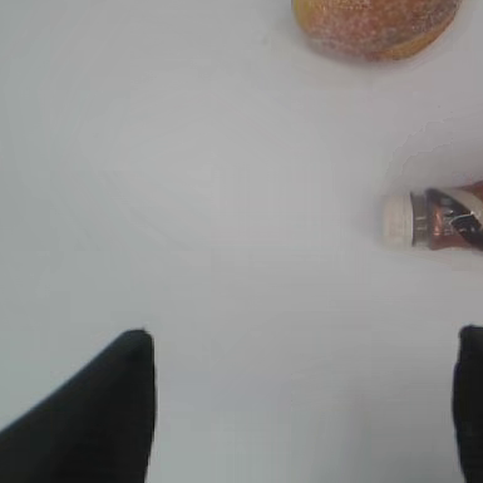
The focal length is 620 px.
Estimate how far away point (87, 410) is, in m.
0.087
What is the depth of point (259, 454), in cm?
39.1
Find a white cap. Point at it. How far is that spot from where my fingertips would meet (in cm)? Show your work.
Where the fingertips would meet: pixel (304, 372), depth ~ 12.0 cm
White cap: pixel (398, 211), depth ~ 35.9 cm
Forward = object depth - fingertip depth = 35.9 - 12.0 = 23.9 cm
Right of the fingertips ~ 5.9 cm
Down from the fingertips ~ -3.1 cm
Straight-line distance = sqrt(forward**2 + right**2 + down**2) = sqrt(23.9**2 + 5.9**2 + (-3.1)**2) = 24.8 cm
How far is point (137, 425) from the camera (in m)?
0.108
